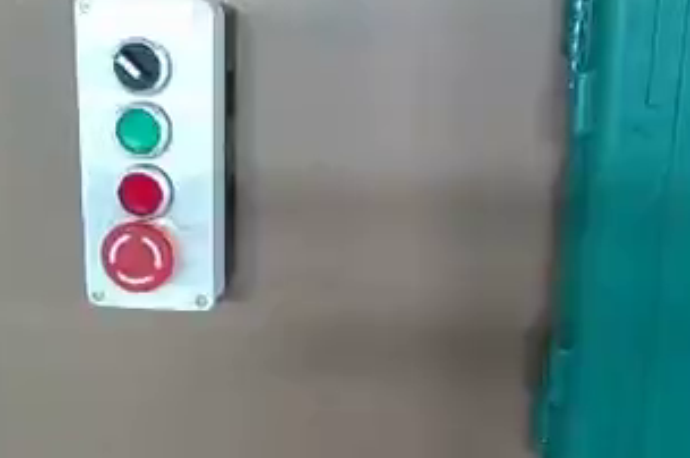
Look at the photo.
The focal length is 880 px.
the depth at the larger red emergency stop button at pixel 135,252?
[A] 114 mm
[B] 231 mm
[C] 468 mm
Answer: C
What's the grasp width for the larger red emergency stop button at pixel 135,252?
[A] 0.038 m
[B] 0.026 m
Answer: A
